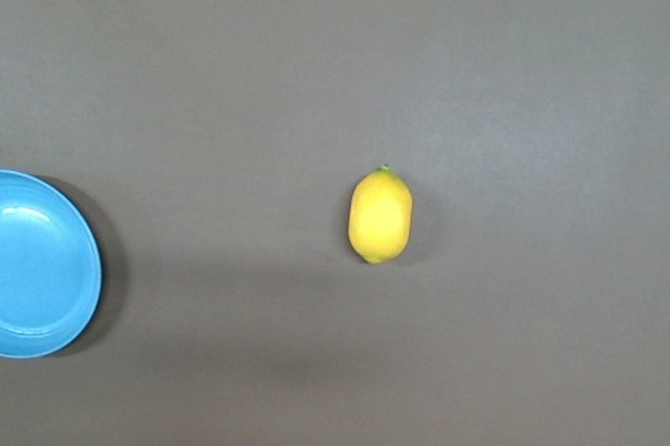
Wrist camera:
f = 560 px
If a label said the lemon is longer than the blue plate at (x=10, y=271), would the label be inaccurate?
yes
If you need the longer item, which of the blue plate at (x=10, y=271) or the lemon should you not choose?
the lemon
